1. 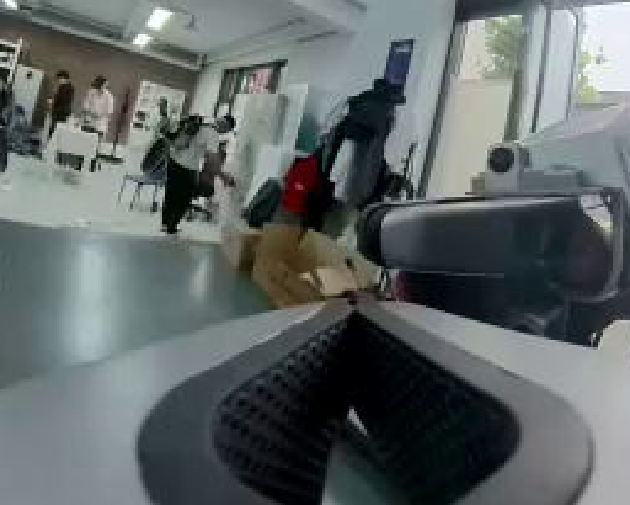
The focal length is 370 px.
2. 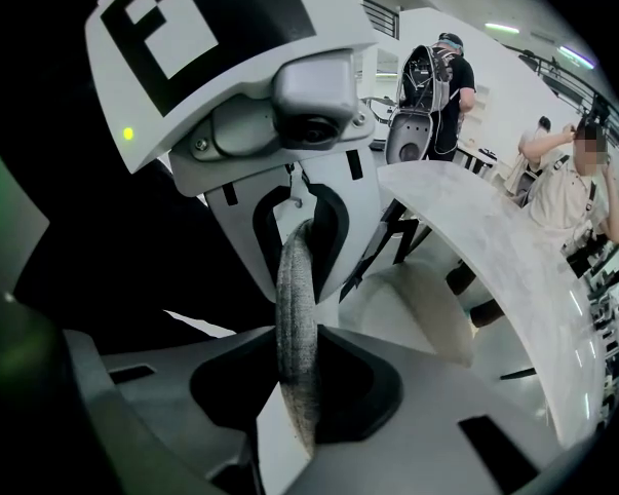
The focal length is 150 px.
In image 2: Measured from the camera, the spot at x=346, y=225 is 0.11 metres away.
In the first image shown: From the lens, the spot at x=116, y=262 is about 2.72 metres away.
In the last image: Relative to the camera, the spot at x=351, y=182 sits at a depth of 0.10 metres.
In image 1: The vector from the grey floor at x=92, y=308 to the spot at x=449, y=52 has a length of 3.09 metres.
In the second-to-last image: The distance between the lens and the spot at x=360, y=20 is 3.08 metres.
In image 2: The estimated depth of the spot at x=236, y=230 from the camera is 0.10 metres.
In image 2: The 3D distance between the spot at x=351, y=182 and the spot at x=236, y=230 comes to 0.09 metres.
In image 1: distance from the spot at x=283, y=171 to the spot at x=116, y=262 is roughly 1.58 metres
